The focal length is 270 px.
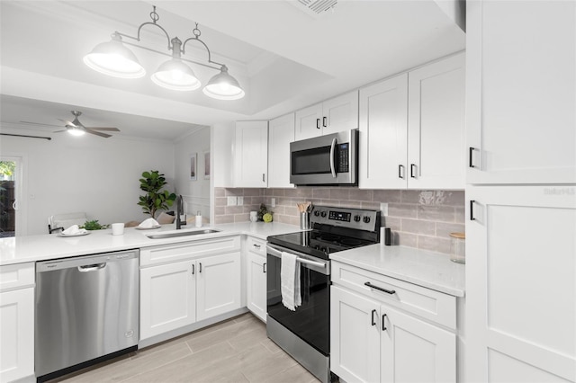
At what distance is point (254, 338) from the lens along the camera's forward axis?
240 centimetres

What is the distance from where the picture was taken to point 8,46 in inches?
63.1

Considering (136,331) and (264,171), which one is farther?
(264,171)

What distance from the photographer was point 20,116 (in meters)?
4.41

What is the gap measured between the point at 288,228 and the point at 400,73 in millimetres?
1794

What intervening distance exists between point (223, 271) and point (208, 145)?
3.12 m

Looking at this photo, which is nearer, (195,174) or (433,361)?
(433,361)

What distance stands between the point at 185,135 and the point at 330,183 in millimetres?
4839

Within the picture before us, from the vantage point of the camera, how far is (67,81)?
71.4 inches

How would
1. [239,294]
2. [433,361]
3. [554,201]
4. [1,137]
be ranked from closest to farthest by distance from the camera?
1. [554,201]
2. [433,361]
3. [239,294]
4. [1,137]

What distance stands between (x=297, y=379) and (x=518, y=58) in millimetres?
2197

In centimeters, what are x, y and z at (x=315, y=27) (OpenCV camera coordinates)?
(13, -80, 130)

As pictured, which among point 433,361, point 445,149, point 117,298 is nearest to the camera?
point 433,361

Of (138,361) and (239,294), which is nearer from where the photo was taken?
(138,361)

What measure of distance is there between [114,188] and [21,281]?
4825 millimetres

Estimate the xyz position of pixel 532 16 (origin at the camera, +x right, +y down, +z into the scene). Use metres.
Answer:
(0.93, -0.67, 1.01)

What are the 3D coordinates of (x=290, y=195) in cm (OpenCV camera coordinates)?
(3, 5, 322)

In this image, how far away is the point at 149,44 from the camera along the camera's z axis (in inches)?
81.4

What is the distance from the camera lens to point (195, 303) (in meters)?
2.46

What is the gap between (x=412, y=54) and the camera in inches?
60.7

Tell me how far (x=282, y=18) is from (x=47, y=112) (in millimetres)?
4976

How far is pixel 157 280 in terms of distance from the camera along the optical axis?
7.43ft

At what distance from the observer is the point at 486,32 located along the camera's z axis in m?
1.12
